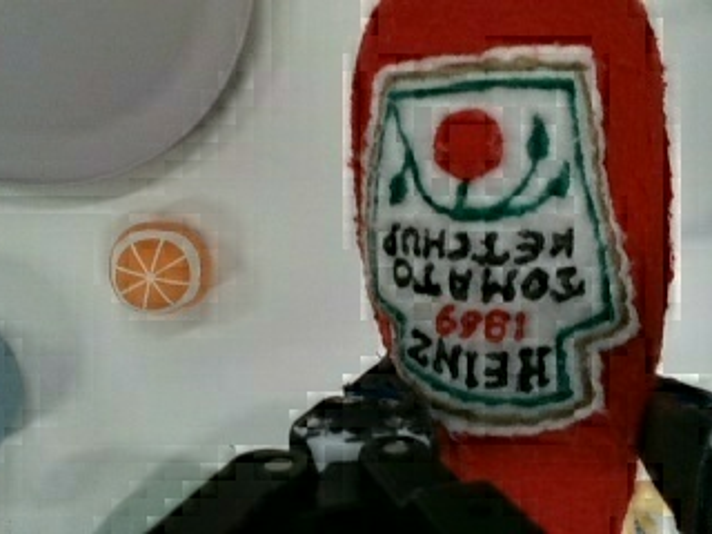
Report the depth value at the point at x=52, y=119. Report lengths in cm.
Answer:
39.3
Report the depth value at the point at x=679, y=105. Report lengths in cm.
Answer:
37.9
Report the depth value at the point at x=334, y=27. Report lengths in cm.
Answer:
39.4
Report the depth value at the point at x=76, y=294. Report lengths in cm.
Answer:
39.0
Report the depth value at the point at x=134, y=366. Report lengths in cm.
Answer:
38.5
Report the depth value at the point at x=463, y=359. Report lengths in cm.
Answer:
12.9
